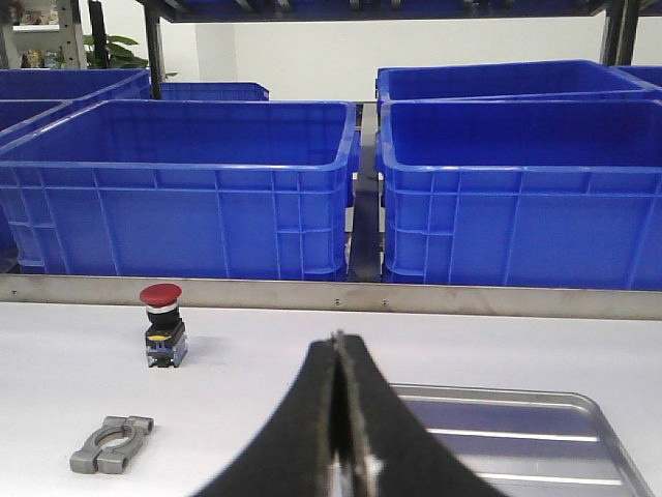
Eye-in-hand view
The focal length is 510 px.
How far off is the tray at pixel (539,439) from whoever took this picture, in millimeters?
399 millimeters

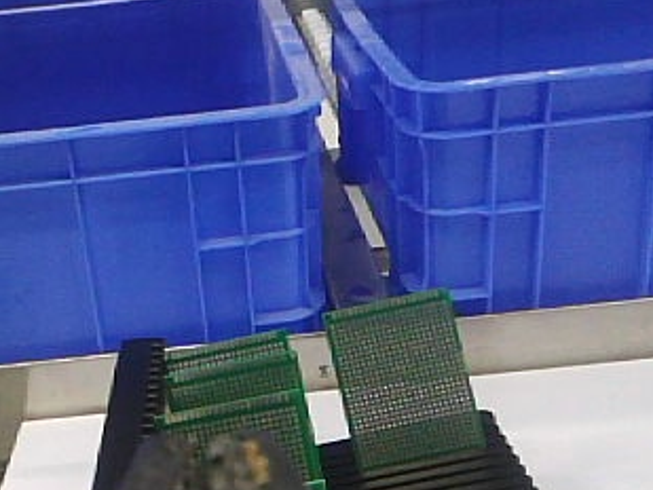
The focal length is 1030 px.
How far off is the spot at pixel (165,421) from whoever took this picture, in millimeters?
404 millimeters

